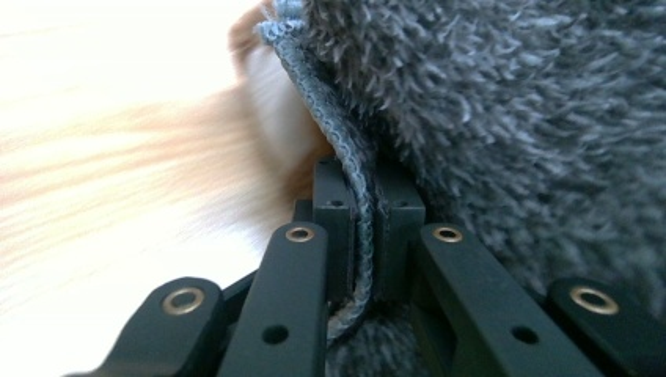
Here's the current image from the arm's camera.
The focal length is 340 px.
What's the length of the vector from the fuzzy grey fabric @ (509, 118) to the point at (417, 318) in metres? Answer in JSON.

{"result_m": 0.052}

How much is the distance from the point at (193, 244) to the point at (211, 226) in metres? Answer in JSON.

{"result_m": 0.009}

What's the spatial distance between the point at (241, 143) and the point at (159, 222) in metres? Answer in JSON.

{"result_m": 0.046}

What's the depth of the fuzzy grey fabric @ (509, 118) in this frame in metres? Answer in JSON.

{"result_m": 0.082}

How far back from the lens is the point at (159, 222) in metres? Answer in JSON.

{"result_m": 0.124}

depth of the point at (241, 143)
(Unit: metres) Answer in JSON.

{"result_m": 0.148}

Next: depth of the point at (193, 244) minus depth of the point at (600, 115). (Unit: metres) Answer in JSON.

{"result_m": 0.046}

